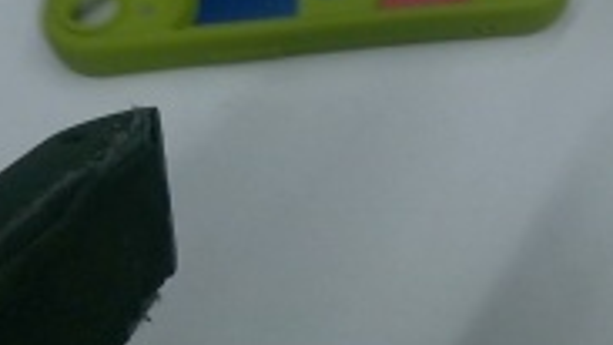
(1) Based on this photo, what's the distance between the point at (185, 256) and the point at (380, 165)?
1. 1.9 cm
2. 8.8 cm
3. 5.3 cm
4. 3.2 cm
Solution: 3
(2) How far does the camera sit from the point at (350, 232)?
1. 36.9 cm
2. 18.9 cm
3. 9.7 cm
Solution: 2
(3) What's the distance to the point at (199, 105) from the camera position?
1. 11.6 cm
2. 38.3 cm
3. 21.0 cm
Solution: 3
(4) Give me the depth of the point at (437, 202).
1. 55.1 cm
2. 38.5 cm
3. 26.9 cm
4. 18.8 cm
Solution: 4
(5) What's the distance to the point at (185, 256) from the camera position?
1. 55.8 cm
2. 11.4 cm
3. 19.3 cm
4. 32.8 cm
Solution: 3
